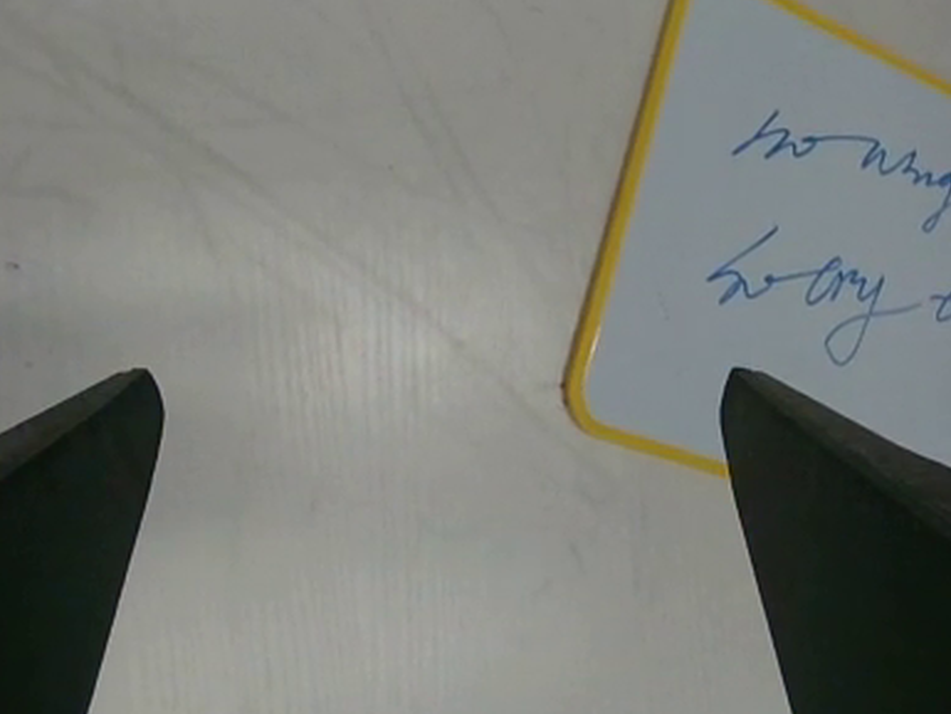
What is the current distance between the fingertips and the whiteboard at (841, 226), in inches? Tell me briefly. Roughly 13.8 inches.
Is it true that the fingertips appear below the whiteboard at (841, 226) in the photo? Yes.
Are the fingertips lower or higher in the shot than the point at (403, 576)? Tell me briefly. In the shot, the fingertips appear higher than the point at (403, 576).
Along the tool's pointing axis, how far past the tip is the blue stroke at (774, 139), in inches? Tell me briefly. The blue stroke at (774, 139): 9.3 inches.
